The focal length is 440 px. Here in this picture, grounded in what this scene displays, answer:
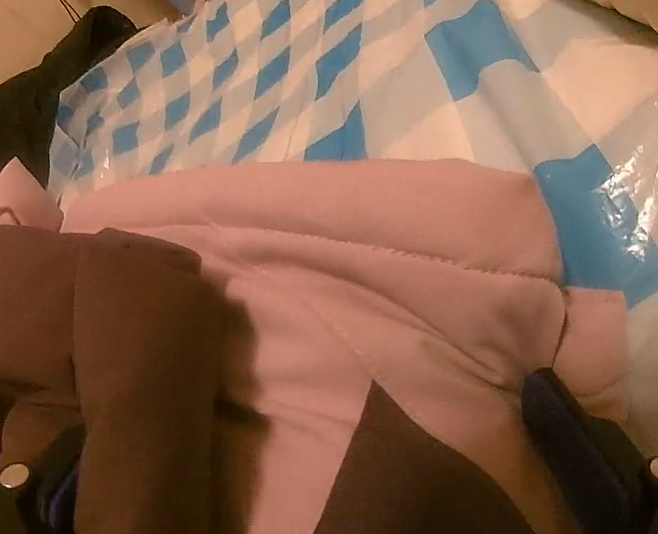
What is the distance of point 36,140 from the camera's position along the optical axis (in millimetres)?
792

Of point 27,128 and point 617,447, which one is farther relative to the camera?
point 27,128

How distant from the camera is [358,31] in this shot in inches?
12.67

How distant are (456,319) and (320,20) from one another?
0.400 m

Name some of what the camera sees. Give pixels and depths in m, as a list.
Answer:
- dark garment (29, 102): 0.799 m

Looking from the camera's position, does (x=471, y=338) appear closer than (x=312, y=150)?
Yes

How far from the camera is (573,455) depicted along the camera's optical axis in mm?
77

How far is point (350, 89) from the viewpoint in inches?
10.80

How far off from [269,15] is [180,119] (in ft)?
0.624

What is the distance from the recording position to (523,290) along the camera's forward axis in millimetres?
100

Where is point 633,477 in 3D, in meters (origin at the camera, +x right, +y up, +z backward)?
(0.057, -0.040, -0.062)

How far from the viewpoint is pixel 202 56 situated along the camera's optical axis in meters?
0.597

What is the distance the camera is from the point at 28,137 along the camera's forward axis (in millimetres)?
789

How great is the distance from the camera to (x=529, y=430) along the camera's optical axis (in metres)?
0.095

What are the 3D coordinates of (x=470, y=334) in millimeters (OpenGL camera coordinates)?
(34, -16, -102)

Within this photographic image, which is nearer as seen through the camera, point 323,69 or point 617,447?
point 617,447

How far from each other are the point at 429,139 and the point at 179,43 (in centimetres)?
64.0

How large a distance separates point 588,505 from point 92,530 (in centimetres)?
9.8
